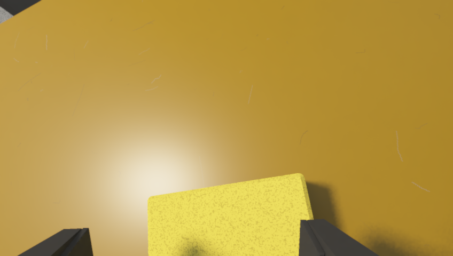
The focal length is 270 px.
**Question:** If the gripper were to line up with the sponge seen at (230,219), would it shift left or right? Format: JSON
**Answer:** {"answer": "right"}

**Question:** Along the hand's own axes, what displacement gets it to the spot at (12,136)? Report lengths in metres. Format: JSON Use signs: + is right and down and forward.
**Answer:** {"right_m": -0.169, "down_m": -0.007, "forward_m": 0.137}

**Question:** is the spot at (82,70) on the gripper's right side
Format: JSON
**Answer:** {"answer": false}

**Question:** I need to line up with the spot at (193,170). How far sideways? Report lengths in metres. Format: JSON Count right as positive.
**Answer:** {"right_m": -0.008}

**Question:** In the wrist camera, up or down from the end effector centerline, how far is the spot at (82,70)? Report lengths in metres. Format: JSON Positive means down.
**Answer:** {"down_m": -0.062}

